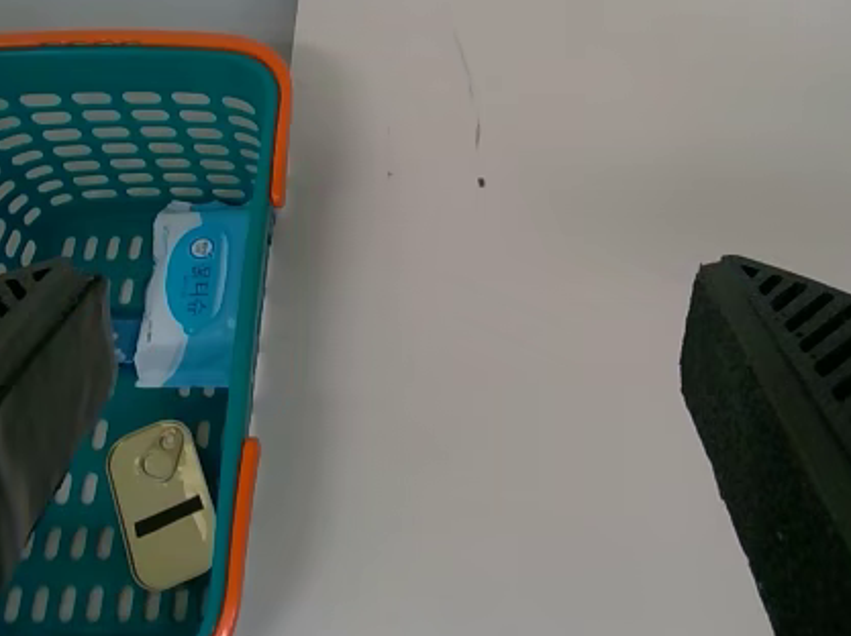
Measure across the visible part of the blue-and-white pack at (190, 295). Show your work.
True size ≈ 13.3 cm
Edges: (180, 386), (202, 204)
Apparent size = sqrt((202 - 180)^2 + (386 - 204)^2) = 183 px
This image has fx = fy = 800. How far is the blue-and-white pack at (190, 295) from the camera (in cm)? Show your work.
Depth = focal length * true size / apparent size = 800 * 13.3 / 183 = 58.1 cm
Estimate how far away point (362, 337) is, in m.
0.458
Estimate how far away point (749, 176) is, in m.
0.505
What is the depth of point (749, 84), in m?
0.536
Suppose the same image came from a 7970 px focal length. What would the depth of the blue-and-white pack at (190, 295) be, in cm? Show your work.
Depth = focal length * true size / apparent size = 7970 * 13.3 / 183 = 579.2 cm
